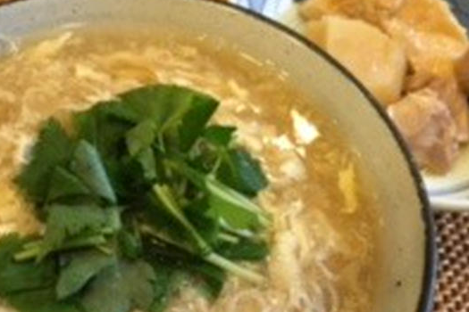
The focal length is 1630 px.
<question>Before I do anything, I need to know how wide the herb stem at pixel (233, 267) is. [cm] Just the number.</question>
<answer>0.3</answer>
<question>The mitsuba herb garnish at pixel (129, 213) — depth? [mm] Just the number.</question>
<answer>480</answer>
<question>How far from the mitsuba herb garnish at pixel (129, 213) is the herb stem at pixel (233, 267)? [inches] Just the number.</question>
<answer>1.4</answer>
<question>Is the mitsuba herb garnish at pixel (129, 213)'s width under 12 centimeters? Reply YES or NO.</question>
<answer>YES</answer>
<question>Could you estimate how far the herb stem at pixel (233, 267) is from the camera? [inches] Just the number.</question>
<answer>19.0</answer>
